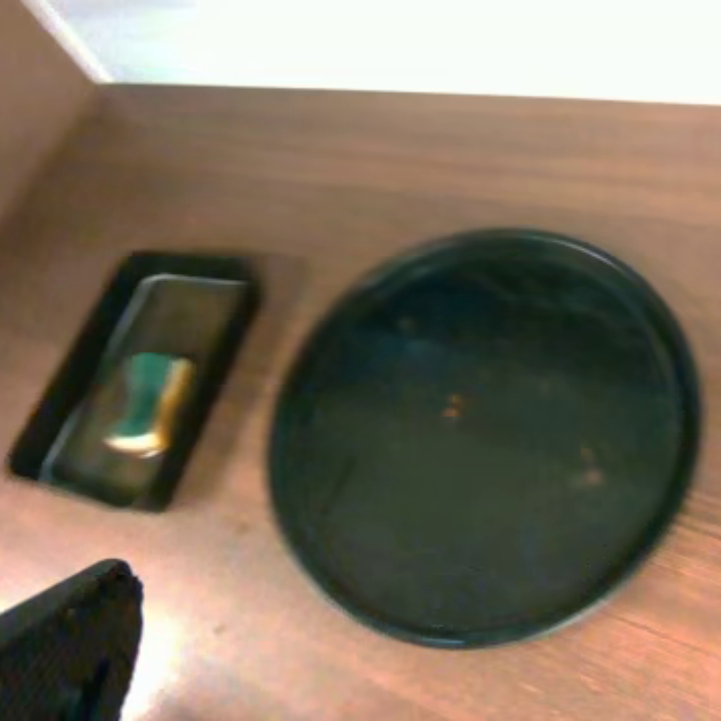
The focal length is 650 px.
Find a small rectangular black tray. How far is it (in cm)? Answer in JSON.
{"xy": [85, 367], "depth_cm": 70.1}
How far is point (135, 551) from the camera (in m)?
0.588
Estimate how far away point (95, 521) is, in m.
0.618
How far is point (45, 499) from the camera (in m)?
0.650
